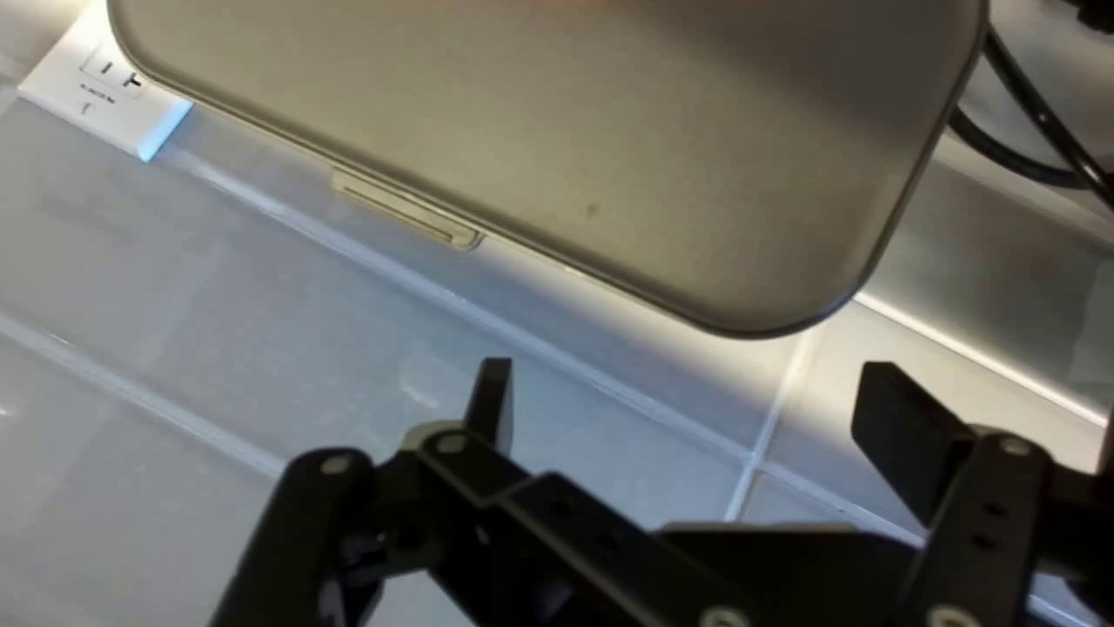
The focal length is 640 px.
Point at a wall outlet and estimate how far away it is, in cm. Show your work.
Location: (105, 87)
Endpoints: (57, 43), (168, 138)
Apparent size = √((168 - 57)² + (138 - 43)²) = 146 px
Actual size ≈ 7.3 cm
Depth = focal length · actual size / apparent size = 640 · 7.3 / 146 = 32.0 cm
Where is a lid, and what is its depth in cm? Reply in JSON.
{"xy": [557, 165], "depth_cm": 16.6}
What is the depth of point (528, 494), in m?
0.094
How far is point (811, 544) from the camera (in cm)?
9.3
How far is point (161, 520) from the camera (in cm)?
27.2
